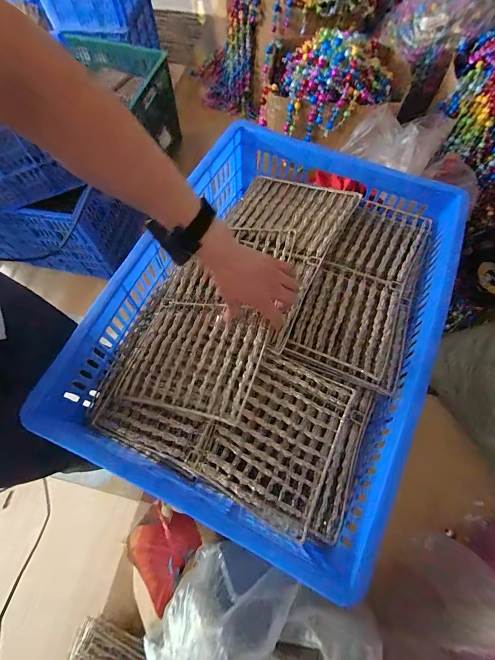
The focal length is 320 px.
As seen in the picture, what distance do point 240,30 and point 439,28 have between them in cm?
85.5

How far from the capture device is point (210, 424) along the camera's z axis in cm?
48.3

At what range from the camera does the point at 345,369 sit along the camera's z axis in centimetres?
51.7

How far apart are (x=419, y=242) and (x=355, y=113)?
2.484 ft

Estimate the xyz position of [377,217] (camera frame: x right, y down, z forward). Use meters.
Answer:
(0.258, -0.224, 0.644)

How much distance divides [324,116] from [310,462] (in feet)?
3.829

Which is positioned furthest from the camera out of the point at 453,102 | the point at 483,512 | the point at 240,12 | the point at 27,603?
the point at 240,12

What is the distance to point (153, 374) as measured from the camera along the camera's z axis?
0.524 meters

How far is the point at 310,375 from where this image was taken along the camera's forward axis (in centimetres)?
49.6

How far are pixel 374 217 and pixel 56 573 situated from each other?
132.8cm

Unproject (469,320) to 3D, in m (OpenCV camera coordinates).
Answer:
(0.871, -0.036, 1.271)

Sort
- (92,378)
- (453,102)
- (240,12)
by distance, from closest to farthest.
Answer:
(92,378) → (453,102) → (240,12)

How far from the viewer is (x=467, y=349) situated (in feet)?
4.201

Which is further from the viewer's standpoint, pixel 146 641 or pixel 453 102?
pixel 453 102

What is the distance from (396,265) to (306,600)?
2.326 ft

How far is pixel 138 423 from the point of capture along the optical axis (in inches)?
19.76

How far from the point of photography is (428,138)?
1.253 m

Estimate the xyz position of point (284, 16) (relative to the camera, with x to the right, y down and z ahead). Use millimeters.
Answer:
(161, -1355, 1398)

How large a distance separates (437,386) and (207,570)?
108.6cm

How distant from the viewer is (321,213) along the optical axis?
0.608 meters

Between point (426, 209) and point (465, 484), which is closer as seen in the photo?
point (426, 209)

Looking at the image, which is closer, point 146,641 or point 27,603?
point 146,641

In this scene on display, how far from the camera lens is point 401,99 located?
1.128m
